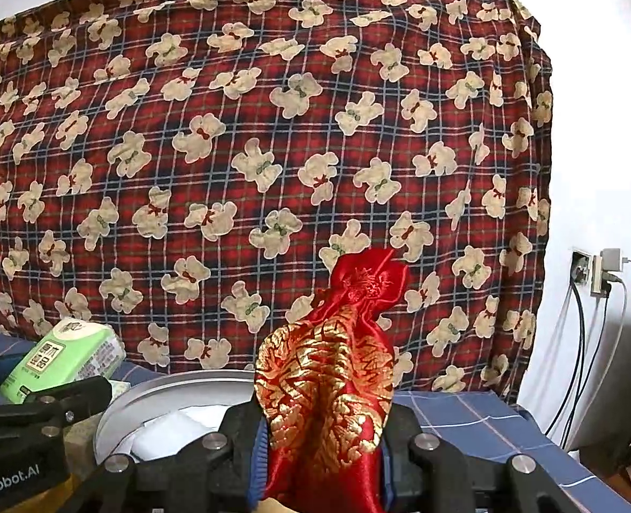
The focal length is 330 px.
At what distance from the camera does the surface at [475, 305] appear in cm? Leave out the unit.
51.6

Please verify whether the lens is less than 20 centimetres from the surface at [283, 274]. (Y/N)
N

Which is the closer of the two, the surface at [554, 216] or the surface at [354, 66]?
surface at [354, 66]

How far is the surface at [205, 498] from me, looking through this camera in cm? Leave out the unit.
5.3

